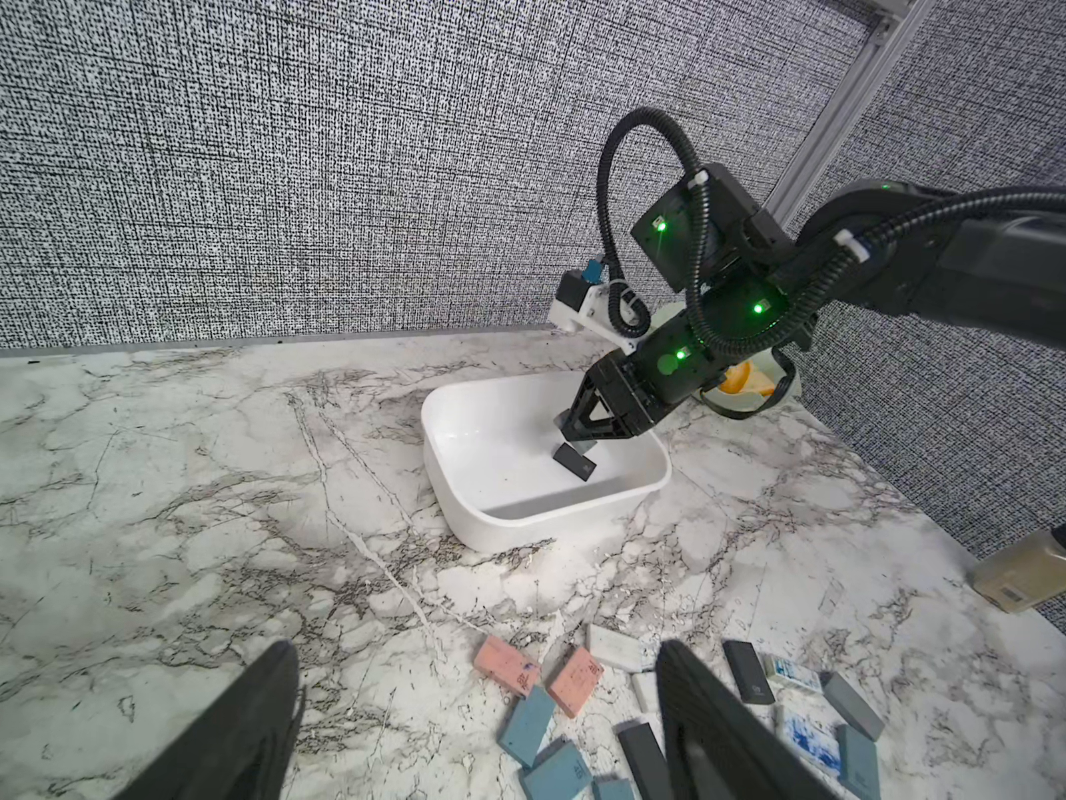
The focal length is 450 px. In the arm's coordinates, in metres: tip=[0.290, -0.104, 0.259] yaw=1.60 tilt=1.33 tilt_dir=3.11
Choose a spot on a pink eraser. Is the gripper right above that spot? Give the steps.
Pink eraser: at (571, 687)
Spot straight below the gripper: below the picture
Offset right in the picture ≈ 0.135 m
Offset up in the picture ≈ 0.082 m
Picture right, in the arm's axes = (cos(yaw), sin(yaw)) = (cos(1.60), sin(1.60)) = (-0.029, 1.000)
Picture up, in the arm's axes = (-sin(yaw), cos(yaw)) = (-1.000, -0.029)
Move = offset right × picture right + offset up × picture up = 0.135 × (-0.029, 1.000) + 0.082 × (-1.000, -0.029) = (-0.086, 0.133) m
Target = tip + move = (0.290, -0.104) + (-0.086, 0.133) = (0.204, 0.029) m
Length of the move = √((-0.086)² + 0.133²) = 0.158 m
Lined up (within 0.02 m)? 0.158 ≥ 0.02, so no
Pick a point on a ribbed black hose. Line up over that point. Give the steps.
Ribbed black hose: at (701, 209)
Spot straight below the gripper: below the picture
Offset right in the picture ≈ 0.144 m
Offset up in the picture ≈ 0.252 m
Picture right, in the arm's axes = (cos(yaw), sin(yaw)) = (cos(1.60), sin(1.60)) = (-0.029, 1.000)
Picture up, in the arm's axes = (-sin(yaw), cos(yaw)) = (-1.000, -0.029)
Move = offset right × picture right + offset up × picture up = 0.144 × (-0.029, 1.000) + 0.252 × (-1.000, -0.029) = (-0.256, 0.137) m
Target = tip + move = (0.290, -0.104) + (-0.256, 0.137) = (0.034, 0.033) m
Length of the move = √((-0.256)² + 0.137²) = 0.290 m
Lined up already (within 0.02 m)? 0.290 ≥ 0.02, so no
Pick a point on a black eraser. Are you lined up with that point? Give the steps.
Black eraser: at (741, 654)
Spot straight below the gripper: below the picture
Offset right in the picture ≈ 0.296 m
Offset up in the picture ≈ 0.117 m
Picture right, in the arm's axes = (cos(yaw), sin(yaw)) = (cos(1.60), sin(1.60)) = (-0.029, 1.000)
Picture up, in the arm's axes = (-sin(yaw), cos(yaw)) = (-1.000, -0.029)
Move = offset right × picture right + offset up × picture up = 0.296 × (-0.029, 1.000) + 0.117 × (-1.000, -0.029) = (-0.126, 0.293) m
Target = tip + move = (0.290, -0.104) + (-0.126, 0.293) = (0.164, 0.189) m
Length of the move = √((-0.126)² + 0.293²) = 0.319 m
Lined up (within 0.02 m)? 0.319 ≥ 0.02, so no
